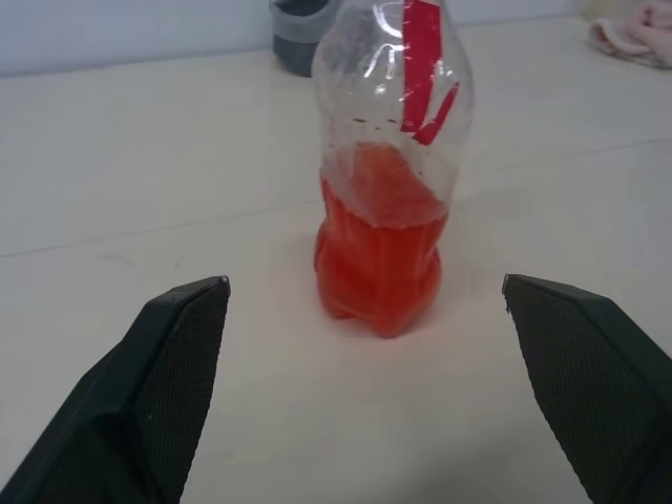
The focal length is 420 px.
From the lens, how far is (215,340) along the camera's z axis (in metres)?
0.093

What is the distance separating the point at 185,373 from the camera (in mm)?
75

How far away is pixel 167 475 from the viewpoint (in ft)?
0.218

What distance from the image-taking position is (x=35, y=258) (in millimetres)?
254

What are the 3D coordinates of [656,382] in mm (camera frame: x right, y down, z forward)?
(47, 19, 60)

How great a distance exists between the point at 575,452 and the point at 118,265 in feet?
0.815

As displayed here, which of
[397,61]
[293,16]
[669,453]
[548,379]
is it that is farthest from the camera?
[293,16]

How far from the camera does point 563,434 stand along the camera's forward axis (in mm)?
79

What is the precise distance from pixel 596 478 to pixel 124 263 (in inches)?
9.92

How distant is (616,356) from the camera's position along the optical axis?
6.6 cm

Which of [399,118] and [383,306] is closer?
[399,118]

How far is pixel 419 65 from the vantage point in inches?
4.68

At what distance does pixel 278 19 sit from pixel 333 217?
369mm

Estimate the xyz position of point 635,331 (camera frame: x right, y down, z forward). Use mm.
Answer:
(51, 13, 69)

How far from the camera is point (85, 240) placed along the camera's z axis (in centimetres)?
26.5

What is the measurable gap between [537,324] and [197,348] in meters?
0.071

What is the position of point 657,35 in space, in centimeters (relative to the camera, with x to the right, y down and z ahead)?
(36.2, -24.6, 45.8)

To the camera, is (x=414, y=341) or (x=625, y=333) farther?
(x=414, y=341)

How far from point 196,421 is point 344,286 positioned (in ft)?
0.349

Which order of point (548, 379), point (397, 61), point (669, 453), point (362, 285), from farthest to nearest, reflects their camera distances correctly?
point (362, 285) → point (397, 61) → point (548, 379) → point (669, 453)

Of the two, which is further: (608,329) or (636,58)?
(636,58)

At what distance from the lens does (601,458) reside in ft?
0.228

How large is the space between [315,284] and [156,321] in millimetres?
162
